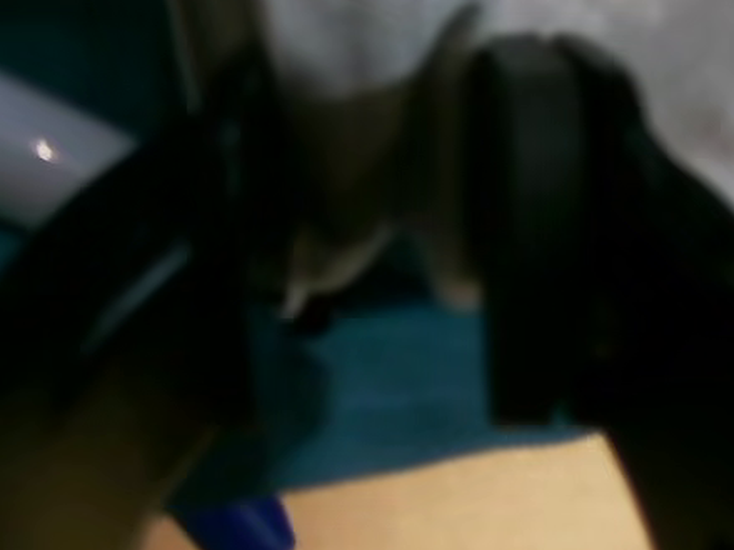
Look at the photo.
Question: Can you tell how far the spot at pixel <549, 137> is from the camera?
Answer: About 3.3 inches

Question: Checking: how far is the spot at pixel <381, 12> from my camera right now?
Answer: About 4.1 inches

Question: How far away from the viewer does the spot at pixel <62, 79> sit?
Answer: About 4.9 inches

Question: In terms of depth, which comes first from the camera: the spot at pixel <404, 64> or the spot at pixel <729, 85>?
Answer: The spot at pixel <404, 64>

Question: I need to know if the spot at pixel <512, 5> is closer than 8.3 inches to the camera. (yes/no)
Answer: Yes

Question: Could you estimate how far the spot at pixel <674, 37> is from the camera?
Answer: About 5.1 inches

